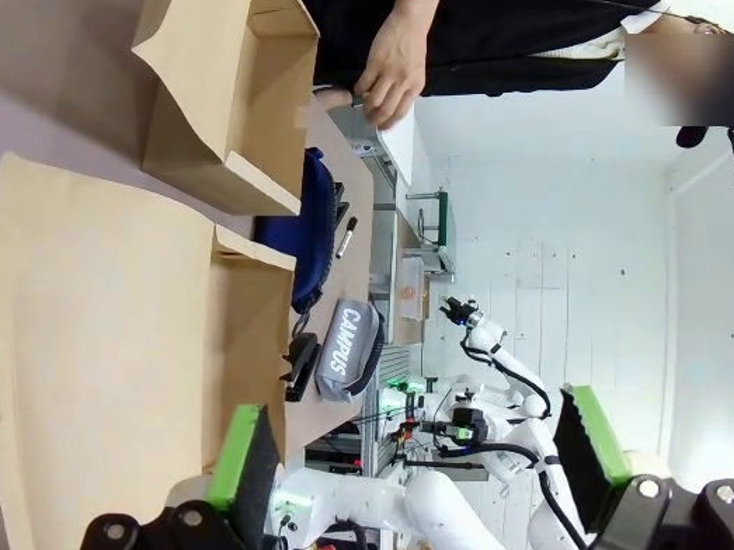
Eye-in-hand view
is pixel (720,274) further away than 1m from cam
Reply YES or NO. YES
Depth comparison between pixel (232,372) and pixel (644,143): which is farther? Pixel (644,143)
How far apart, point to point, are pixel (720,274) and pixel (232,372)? 3.06m
